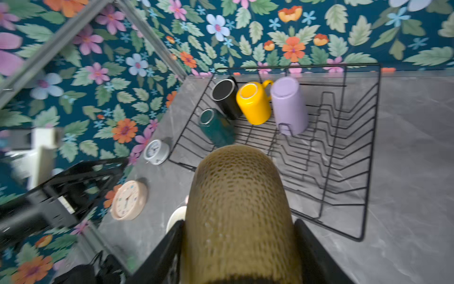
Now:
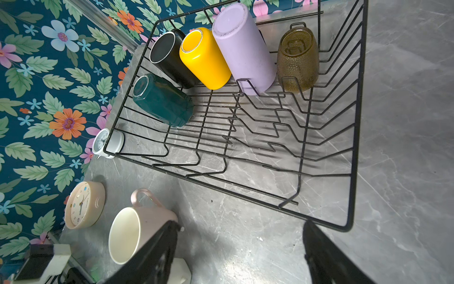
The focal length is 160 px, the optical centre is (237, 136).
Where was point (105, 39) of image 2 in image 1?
[164, 68]
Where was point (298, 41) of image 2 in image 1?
[328, 105]
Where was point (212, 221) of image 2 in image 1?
hidden
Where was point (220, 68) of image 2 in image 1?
[264, 112]
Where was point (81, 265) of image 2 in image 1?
[118, 253]
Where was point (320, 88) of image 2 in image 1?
[341, 139]
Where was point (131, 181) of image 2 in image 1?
[172, 187]
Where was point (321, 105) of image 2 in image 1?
[342, 152]
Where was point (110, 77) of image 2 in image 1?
[161, 98]
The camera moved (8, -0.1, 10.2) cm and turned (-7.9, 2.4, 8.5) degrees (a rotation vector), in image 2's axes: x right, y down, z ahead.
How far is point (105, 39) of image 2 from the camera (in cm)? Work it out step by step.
Match in image 1: (164, 68)
Lens distortion: small, but non-square pixels can throw off triangulation
Estimated depth: about 64.3 cm
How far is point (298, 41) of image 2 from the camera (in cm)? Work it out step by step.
Match in image 1: (328, 105)
Lens distortion: small, but non-square pixels can throw off triangulation
Estimated depth: about 23.6 cm
